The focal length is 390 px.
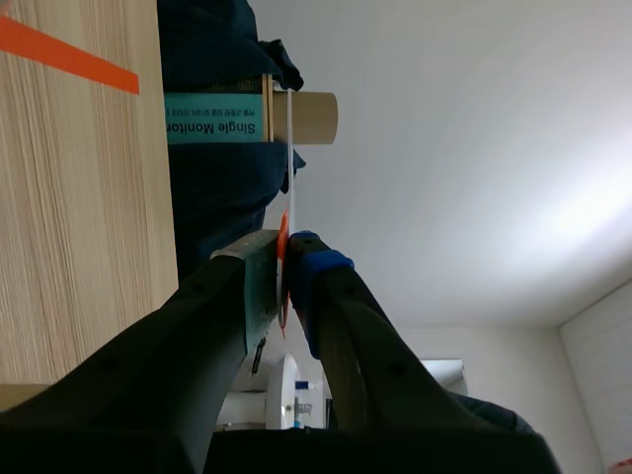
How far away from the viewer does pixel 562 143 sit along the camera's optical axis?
45.22 inches

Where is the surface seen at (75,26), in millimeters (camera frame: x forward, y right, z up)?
(279, -181, 153)

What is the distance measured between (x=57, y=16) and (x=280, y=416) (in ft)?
6.665

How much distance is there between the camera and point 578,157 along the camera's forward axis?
1193 millimetres

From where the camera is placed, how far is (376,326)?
76 mm

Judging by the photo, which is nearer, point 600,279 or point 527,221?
point 527,221

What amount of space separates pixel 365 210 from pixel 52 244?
1.243m

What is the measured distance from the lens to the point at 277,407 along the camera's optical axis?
199.5 cm

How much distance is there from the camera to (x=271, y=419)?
6.501 feet

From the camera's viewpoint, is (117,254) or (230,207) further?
(230,207)

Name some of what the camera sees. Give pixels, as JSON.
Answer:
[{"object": "paddle", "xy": [291, 168]}]

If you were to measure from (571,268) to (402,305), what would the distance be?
2.749 feet

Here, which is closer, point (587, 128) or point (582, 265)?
point (587, 128)

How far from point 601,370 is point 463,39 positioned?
199.9cm

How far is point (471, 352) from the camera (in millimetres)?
2363

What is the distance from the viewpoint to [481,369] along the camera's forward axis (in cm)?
231.6

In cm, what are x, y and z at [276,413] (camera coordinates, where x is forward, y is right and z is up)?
(198.7, -23.8, -92.4)

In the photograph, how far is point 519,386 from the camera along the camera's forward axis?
2.257 metres
